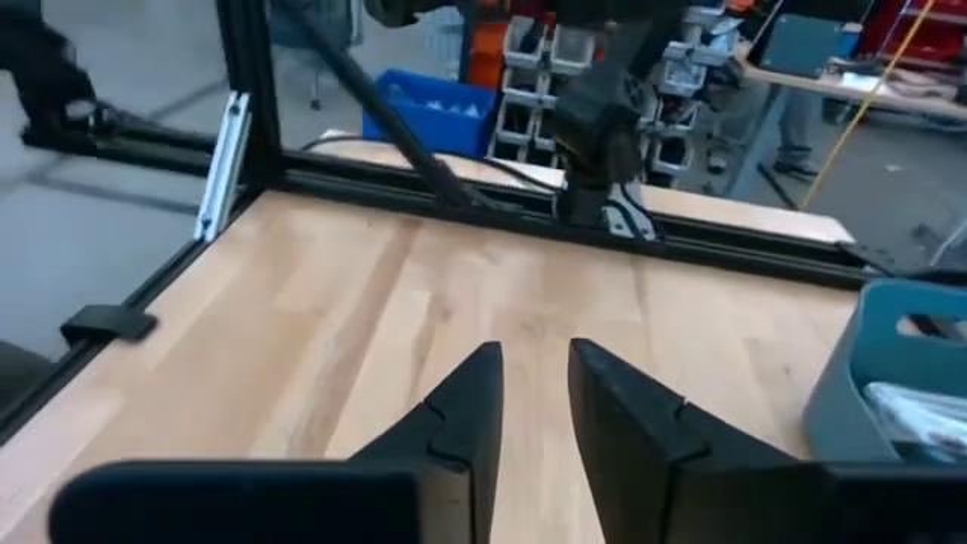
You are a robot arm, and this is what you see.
> Distance, please: fingertips to the teal bin seen at 878,354. (in cm) No need to be exact. Just the number.
38
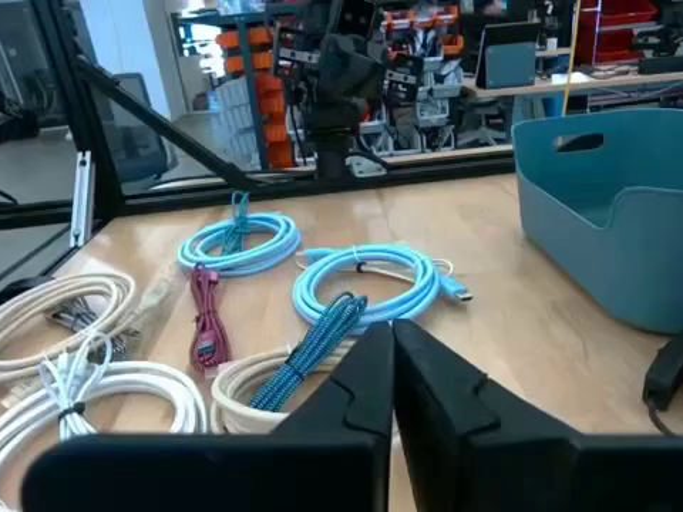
> Distance, please: fingertips to the teal bin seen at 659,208. (in cm) No need to be exact. Just the number.
27
